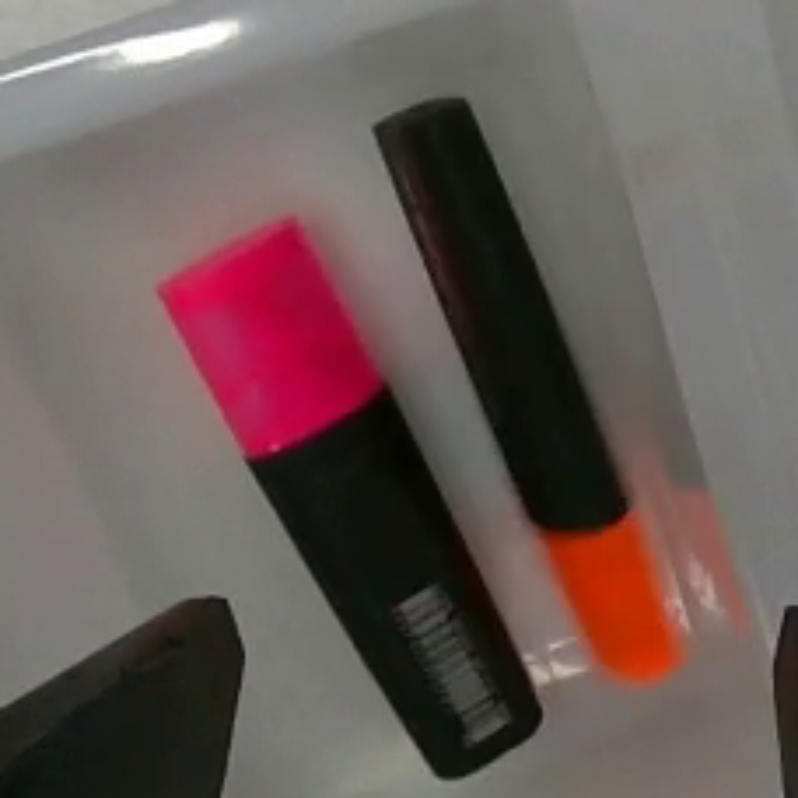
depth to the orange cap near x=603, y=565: 25 cm
